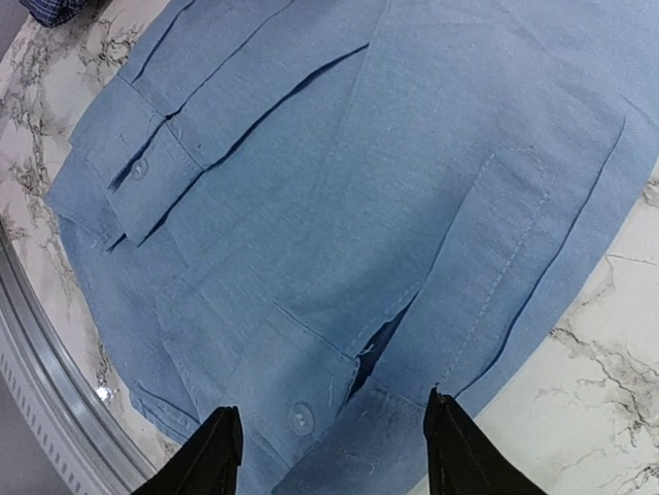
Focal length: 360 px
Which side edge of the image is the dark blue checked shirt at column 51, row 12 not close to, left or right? right
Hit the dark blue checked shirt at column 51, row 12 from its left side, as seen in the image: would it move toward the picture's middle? yes
